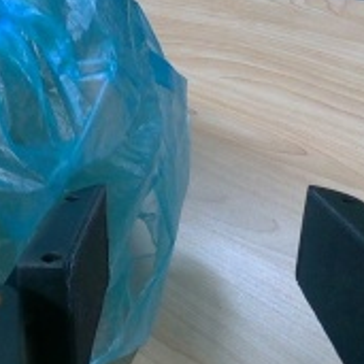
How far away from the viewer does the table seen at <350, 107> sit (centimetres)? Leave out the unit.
34.9
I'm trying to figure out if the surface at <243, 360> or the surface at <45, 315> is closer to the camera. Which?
surface at <45, 315>
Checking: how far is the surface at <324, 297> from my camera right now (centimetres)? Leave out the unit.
9.3
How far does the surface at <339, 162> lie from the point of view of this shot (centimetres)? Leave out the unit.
31.7
